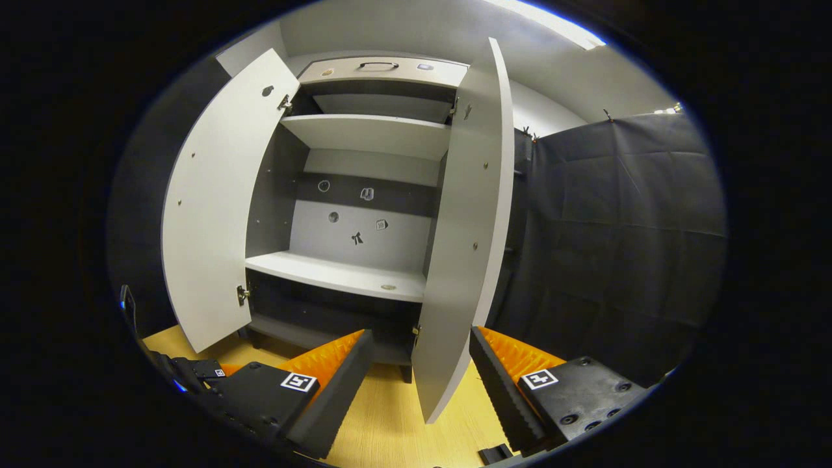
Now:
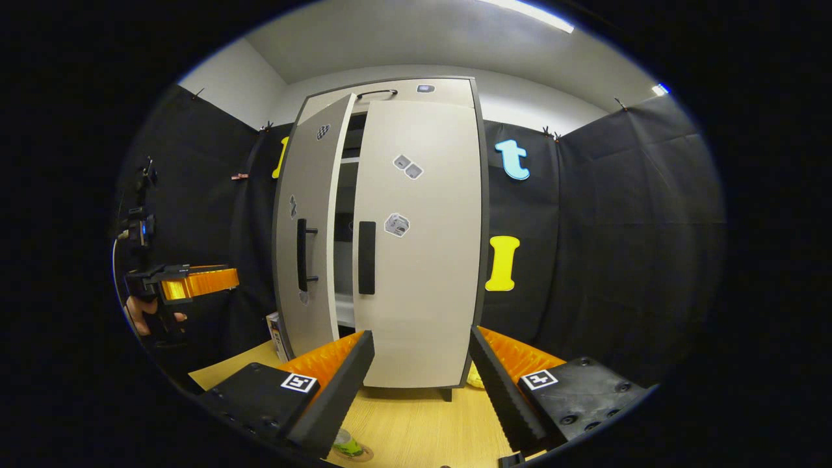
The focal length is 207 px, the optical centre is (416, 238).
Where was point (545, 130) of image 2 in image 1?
[524, 130]
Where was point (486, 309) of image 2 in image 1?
hidden
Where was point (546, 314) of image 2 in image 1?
[506, 304]
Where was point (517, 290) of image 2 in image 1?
hidden
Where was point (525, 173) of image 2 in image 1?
hidden
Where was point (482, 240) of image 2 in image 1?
moved
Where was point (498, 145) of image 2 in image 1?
hidden
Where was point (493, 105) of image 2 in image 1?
hidden
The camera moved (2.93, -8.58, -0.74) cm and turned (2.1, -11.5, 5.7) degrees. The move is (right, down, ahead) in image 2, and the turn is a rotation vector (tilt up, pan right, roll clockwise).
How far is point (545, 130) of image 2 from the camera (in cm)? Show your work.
In image 1: (524, 130)
Lens distortion: too large to triangulate
Depth by eye ≈ 101.5 cm
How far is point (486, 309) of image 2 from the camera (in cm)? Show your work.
In image 1: hidden, so can't triangulate
Depth by eye ≈ 99.0 cm
